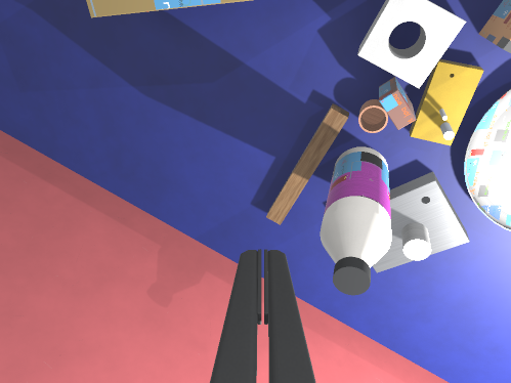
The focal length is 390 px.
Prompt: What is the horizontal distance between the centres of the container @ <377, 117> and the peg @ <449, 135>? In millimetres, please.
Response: 77

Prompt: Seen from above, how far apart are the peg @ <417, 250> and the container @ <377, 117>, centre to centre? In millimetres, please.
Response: 158

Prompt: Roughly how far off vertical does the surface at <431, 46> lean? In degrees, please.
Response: 90

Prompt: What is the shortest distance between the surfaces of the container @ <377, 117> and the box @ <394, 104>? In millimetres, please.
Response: 4

